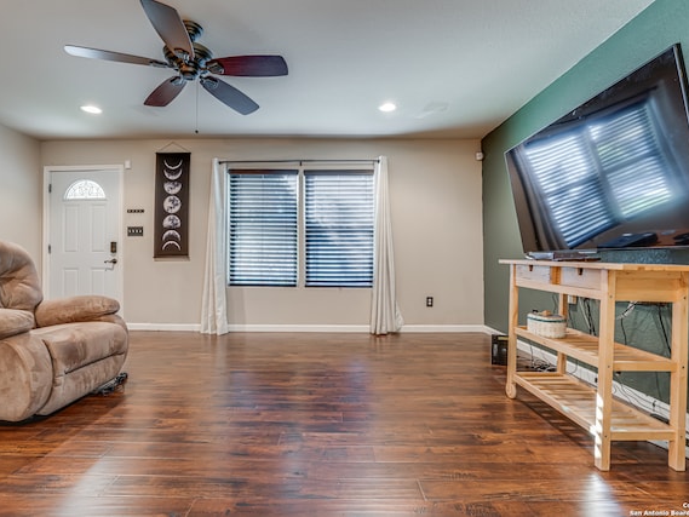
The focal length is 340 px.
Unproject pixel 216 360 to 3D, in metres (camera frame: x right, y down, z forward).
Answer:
(-1.17, 0.93, 3.12)

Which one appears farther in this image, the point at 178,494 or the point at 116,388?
the point at 116,388

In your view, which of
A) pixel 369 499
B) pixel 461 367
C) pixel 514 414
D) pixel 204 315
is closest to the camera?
pixel 369 499

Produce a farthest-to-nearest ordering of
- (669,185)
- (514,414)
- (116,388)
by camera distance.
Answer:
(116,388)
(514,414)
(669,185)

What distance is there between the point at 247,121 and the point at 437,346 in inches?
126

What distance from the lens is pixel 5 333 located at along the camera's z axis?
1.74 meters

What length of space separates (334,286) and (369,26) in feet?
9.32

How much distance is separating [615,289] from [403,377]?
5.25ft

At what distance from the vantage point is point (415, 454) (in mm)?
1599

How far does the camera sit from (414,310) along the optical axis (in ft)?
14.2

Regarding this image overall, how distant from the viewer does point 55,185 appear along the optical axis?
4.45m

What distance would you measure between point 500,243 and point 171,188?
406 centimetres

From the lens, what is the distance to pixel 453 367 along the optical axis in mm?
2913

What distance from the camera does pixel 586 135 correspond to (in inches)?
75.8

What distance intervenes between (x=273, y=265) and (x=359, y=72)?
2502 mm

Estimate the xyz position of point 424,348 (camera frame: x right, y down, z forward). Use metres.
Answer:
(0.84, 0.94, 3.56)

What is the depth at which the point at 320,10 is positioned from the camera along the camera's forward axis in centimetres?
207

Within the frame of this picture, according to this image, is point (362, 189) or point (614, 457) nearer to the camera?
point (614, 457)

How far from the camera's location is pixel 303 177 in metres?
4.35

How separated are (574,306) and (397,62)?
234 cm

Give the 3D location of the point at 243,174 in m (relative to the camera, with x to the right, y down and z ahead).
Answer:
(-1.28, -1.07, 4.37)

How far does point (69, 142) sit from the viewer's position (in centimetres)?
443
